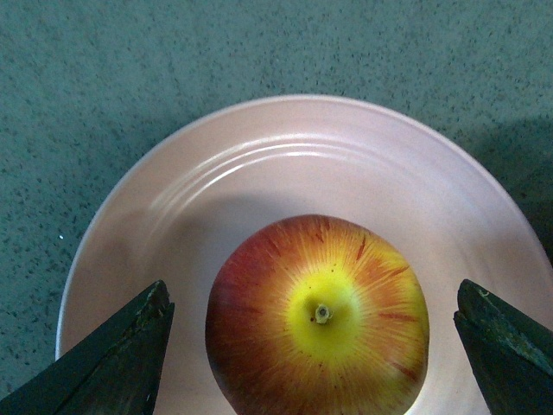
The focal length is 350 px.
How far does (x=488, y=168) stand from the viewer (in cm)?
19.8

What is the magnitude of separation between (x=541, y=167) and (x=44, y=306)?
0.912 ft

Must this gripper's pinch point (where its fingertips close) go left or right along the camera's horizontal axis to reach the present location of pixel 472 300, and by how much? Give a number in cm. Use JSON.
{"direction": "right", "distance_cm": 4.2}

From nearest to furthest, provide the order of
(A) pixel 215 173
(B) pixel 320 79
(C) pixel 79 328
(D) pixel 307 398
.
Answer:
1. (D) pixel 307 398
2. (C) pixel 79 328
3. (A) pixel 215 173
4. (B) pixel 320 79

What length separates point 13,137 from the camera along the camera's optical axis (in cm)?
19.8

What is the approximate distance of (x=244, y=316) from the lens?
0.10 metres

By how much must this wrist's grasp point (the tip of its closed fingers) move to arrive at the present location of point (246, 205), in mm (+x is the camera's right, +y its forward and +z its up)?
(-24, 74, 25)

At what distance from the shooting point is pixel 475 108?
21.4 centimetres

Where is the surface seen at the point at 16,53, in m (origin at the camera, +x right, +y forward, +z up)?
(-0.168, 0.221, 0.103)

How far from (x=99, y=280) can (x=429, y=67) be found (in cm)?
22.9

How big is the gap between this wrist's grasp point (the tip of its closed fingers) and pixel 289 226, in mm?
18

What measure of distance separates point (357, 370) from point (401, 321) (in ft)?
0.06

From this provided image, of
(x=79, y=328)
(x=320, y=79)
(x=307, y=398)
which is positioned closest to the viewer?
(x=307, y=398)

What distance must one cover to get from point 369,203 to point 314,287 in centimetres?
9.4

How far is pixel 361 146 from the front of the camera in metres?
0.18

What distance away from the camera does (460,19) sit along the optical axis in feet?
0.80

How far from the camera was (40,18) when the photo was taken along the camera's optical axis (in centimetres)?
23.3

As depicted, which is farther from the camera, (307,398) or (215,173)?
(215,173)

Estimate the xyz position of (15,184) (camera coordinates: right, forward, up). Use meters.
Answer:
(-0.144, 0.188, 0.015)

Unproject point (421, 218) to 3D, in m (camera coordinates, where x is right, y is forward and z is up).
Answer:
(0.073, 0.173, -0.003)

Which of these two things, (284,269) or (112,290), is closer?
(284,269)

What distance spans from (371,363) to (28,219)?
0.18 m

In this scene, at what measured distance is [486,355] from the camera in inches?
3.33

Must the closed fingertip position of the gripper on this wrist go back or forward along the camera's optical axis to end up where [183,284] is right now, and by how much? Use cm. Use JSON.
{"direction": "forward", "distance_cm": 6.1}

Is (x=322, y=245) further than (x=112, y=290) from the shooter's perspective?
No

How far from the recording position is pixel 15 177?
0.19 metres

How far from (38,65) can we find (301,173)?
0.18 m
